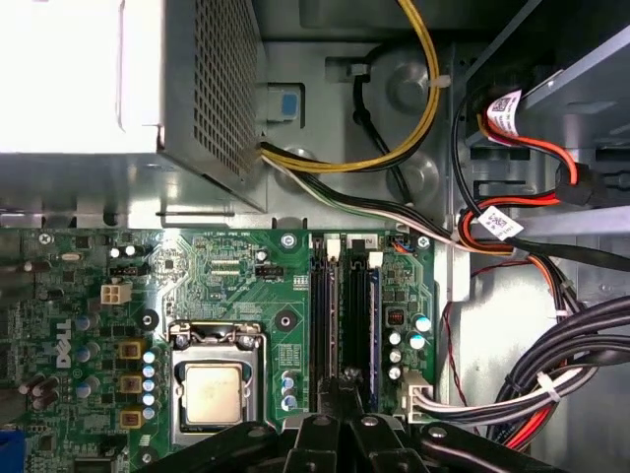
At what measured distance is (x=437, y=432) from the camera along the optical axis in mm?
101

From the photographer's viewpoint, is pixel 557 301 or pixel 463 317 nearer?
pixel 557 301

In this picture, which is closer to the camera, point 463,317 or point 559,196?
point 559,196

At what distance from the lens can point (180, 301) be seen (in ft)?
0.689

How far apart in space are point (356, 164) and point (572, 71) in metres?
0.088

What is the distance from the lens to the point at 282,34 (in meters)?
0.216

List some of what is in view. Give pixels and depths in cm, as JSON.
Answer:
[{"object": "green motherboard", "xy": [212, 271], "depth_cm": 21.1}, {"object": "processor socket", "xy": [215, 393], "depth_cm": 20.5}, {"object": "blue-edged stick", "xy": [374, 326], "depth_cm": 19.9}]

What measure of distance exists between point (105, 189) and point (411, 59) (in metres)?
0.178

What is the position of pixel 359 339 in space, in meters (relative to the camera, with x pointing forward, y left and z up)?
(0.202, -0.024, -0.051)

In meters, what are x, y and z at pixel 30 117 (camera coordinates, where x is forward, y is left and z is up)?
(0.069, 0.051, 0.022)

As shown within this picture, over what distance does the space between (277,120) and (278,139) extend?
1.1cm

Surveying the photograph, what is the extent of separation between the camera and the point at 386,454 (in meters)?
0.086

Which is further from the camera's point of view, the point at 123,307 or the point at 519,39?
the point at 123,307

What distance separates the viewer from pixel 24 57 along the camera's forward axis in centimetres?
6.9

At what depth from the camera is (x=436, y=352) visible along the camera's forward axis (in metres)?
0.215

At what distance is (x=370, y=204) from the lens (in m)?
0.209

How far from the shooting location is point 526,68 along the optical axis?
0.152 meters

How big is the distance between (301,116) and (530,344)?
187 millimetres
